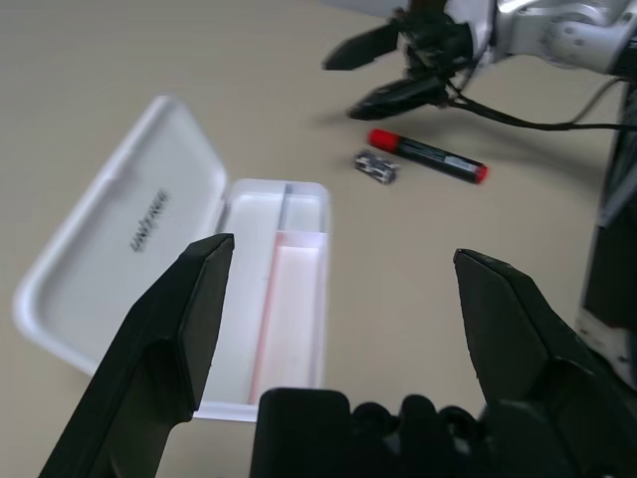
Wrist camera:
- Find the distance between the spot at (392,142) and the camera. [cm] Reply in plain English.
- About 39.3 centimetres.
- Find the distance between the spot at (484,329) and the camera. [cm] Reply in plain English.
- About 10.1 centimetres.
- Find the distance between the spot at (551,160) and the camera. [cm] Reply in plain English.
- About 38.4 centimetres.
